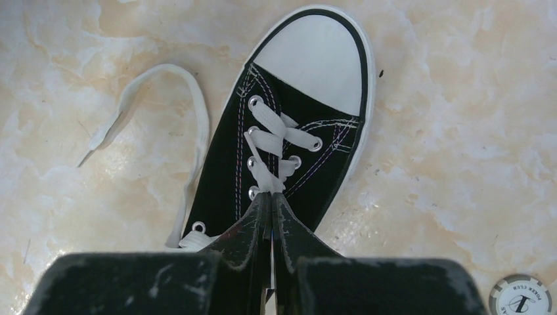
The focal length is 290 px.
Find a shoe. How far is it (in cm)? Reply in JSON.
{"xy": [287, 147], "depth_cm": 16.3}
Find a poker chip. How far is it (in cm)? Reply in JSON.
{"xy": [519, 296], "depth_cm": 19.5}
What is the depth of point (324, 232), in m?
0.201
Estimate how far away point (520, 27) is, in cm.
18.7
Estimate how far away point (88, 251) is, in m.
0.211
